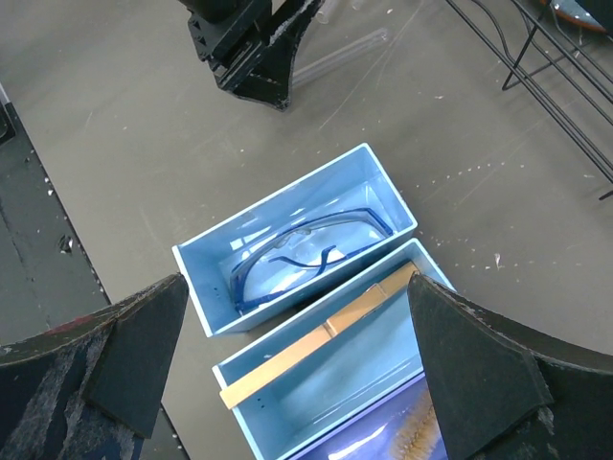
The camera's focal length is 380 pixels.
Subtracting the depth of the point at 174,319 from that of the point at 155,115 gives 274 mm.
From the camera's viewpoint, the closer of the point at 596,77 and the point at 577,355 is the point at 577,355.
Looking through the camera, the point at 278,379 is about 316 mm away.
Taking the point at 558,229 as the reference, the point at 333,133 is farther away by 56 mm.
The distance separating the point at 155,115 and the point at 174,319 is roughly 338 mm.
